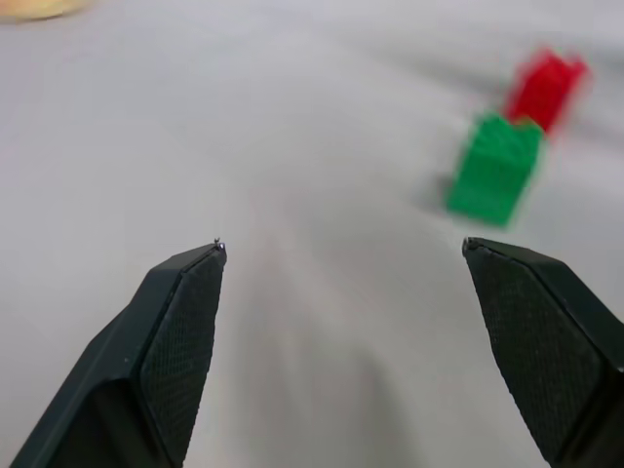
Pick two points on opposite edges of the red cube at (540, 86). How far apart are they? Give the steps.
Actual size ≈ 3.3 cm
Edges: (519, 73), (569, 105)
Size in pixels = √((569 - 519)² + (105 - 73)²) = 59 px
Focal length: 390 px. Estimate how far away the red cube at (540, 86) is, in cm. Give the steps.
Distance from the camera = focal length · actual size / size in pixels = 390 · 3.3 / 59 = 21.8 cm
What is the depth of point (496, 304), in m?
0.086
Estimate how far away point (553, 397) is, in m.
0.066
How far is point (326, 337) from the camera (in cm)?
14.1
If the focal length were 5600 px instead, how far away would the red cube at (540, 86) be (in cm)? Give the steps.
Distance from the camera = focal length · actual size / size in pixels = 5600 · 3.3 / 59 = 313.2 cm
